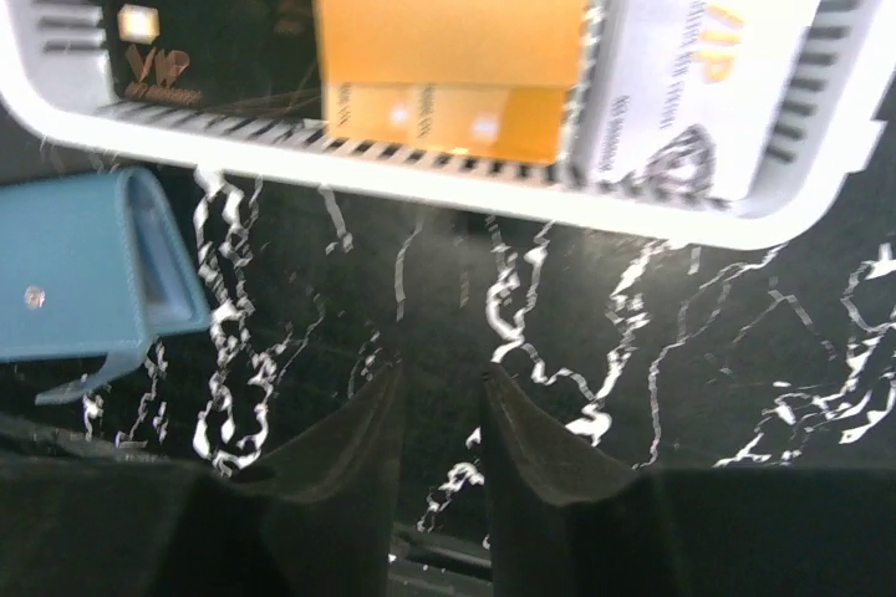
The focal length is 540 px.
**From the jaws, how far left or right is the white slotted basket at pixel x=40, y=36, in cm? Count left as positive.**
13.3

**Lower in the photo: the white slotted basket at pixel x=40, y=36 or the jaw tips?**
the jaw tips

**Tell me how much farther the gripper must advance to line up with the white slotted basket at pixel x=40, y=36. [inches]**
4.1

